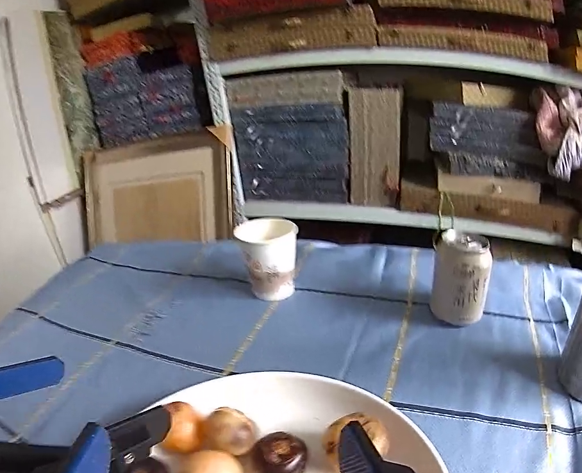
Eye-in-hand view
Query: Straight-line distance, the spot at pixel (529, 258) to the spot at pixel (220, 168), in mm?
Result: I'd say 1077 millimetres.
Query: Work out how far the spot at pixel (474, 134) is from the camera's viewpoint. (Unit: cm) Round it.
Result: It's roughly 111 centimetres from the lens.
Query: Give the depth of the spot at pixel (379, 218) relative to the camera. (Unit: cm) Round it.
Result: Estimated at 130 centimetres.
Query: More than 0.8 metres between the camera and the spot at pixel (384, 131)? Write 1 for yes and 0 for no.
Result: 1
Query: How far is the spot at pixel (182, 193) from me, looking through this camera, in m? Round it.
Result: Somewhere near 1.35 metres.
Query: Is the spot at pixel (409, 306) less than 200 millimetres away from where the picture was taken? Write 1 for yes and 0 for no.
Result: 0
